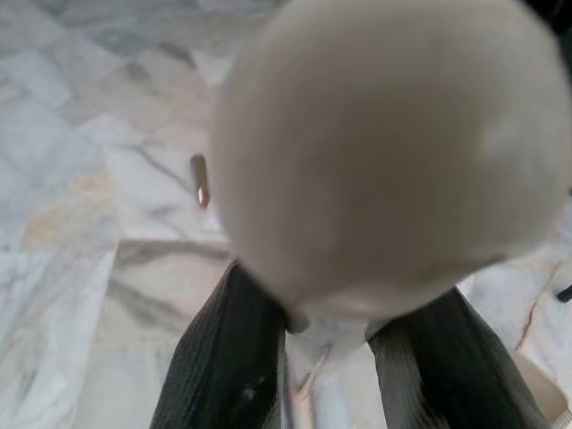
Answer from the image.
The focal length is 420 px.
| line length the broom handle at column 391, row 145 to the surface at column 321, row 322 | 1.4 in |
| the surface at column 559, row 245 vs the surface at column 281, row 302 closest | The surface at column 281, row 302 |
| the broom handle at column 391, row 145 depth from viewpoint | 2.2 in |
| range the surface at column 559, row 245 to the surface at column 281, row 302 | 46.9 in |
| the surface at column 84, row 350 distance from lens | 31.9 in |
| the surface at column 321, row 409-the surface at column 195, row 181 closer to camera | The surface at column 321, row 409 |
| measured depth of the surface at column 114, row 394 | 30.0 in |
